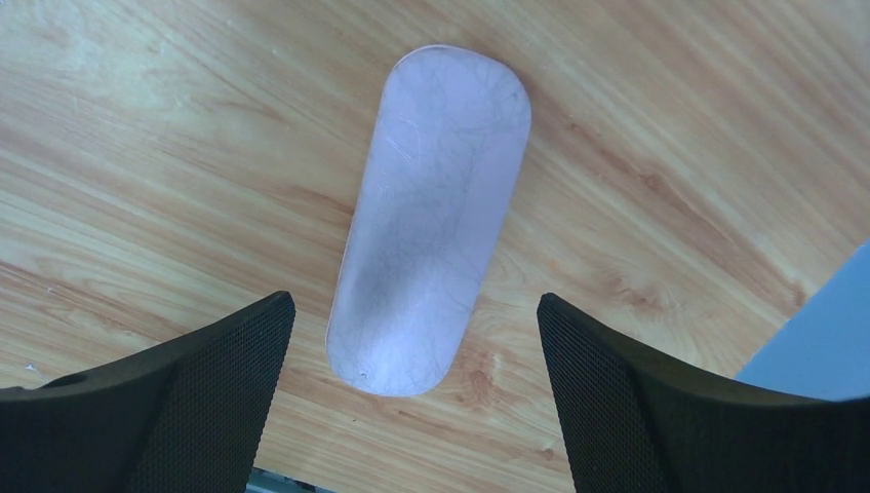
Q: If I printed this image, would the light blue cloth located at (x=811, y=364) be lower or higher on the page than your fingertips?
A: In the image, the light blue cloth located at (x=811, y=364) appears lower than the fingertips.
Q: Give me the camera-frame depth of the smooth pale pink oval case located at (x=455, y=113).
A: The smooth pale pink oval case sits 165 millimetres from the camera.
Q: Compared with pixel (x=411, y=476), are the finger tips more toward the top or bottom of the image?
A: The finger tips are nearer the top of the image than pixel (x=411, y=476).
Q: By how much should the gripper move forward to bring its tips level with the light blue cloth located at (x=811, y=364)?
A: Moving straight along its axis, the tool tip reaches the level of the light blue cloth after 46 millimetres.
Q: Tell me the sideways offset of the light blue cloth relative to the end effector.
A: The left/right displacement of the light blue cloth relative to the tool tip is 258 millimetres to the right.
